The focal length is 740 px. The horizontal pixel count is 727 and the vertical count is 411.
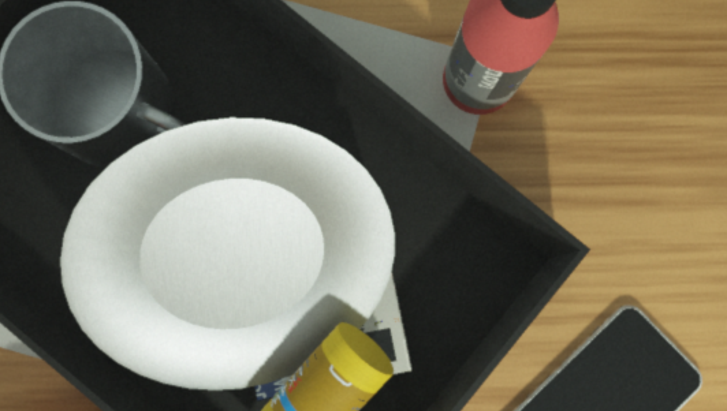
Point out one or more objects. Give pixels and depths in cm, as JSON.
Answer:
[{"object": "mug", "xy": [84, 82], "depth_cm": 53.0}, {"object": "bottle", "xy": [314, 404], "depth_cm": 42.3}]

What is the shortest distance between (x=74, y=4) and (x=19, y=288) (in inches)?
7.78

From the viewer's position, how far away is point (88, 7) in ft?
1.494

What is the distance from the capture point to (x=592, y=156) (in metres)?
0.534

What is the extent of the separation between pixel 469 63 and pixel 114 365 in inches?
12.25

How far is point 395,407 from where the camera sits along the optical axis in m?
0.506

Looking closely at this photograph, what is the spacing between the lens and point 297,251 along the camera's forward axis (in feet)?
1.412

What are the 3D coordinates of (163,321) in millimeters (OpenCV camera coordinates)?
(-117, 68, 430)

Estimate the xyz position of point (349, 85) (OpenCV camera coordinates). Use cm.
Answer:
(-1.0, -8.1, 50.9)

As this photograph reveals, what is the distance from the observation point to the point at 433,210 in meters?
0.524

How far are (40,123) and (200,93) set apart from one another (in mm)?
109

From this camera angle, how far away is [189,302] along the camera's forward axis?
0.430 metres

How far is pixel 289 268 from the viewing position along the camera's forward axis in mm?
435

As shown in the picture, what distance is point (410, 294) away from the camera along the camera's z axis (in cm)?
51.6
